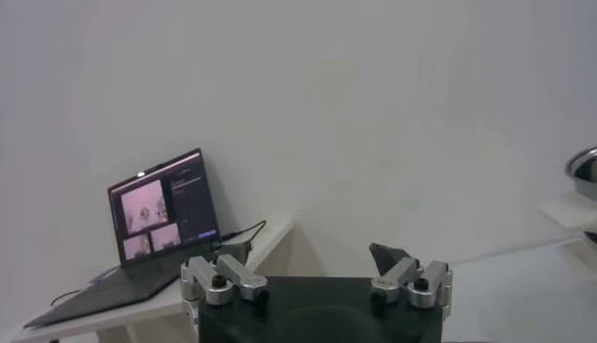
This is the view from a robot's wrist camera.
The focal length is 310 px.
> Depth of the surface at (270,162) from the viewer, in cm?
around 77.7 centimetres
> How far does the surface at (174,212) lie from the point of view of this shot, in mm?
around 834 millimetres
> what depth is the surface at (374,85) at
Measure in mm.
around 670 millimetres
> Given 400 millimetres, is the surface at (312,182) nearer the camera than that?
no
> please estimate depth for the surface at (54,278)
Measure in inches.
around 43.4 inches
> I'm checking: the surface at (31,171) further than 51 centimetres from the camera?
yes
